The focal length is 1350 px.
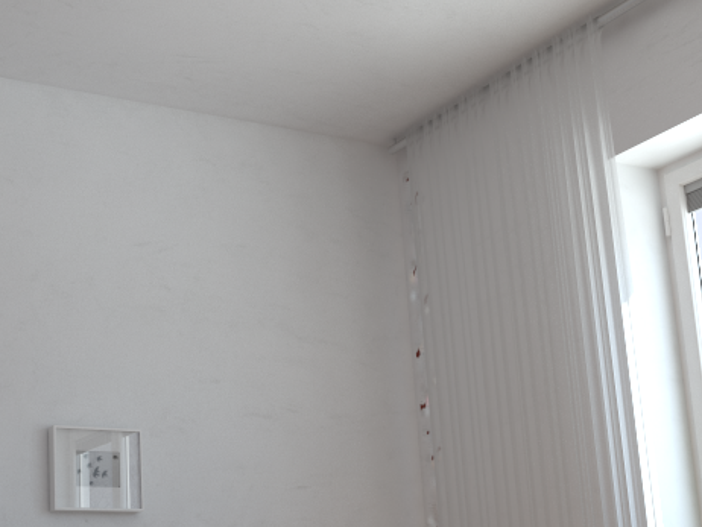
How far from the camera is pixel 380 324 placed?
16.8 feet

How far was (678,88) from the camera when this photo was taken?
4.20 metres

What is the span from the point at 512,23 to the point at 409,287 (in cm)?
118

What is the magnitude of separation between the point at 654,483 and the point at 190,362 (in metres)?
1.60

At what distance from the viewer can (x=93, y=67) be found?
14.8 ft

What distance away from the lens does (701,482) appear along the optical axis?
4217 millimetres

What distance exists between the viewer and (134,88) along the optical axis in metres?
4.70

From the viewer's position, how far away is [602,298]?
4248mm

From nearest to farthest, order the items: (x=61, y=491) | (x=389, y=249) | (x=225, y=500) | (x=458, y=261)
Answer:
(x=61, y=491) → (x=225, y=500) → (x=458, y=261) → (x=389, y=249)

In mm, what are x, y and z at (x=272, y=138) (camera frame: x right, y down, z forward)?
(-295, -463, 5087)

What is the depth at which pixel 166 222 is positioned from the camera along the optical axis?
15.5 ft

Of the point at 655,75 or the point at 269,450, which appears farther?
the point at 269,450

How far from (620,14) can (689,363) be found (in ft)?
3.64

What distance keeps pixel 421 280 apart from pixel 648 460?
1288 millimetres

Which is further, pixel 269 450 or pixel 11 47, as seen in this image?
pixel 269 450

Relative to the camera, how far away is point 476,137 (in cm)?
485

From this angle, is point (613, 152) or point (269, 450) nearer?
point (613, 152)

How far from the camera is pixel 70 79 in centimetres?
459

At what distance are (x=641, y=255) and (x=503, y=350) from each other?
1.81 ft

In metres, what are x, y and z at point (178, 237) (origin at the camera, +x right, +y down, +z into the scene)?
(-0.61, -0.09, 4.73)

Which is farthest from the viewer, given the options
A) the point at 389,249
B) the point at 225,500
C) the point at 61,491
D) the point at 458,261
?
the point at 389,249

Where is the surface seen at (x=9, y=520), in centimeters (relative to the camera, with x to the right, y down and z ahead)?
(-106, 80, 409)

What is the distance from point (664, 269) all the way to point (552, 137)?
22.1 inches
